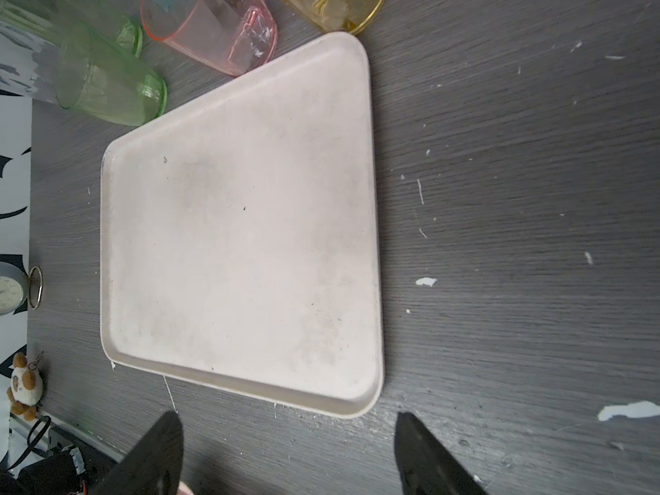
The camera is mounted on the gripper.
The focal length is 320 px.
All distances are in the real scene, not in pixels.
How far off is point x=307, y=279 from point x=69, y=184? 0.468 m.
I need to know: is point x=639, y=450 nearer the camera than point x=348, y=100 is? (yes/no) Yes.
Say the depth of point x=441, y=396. 0.214 m.
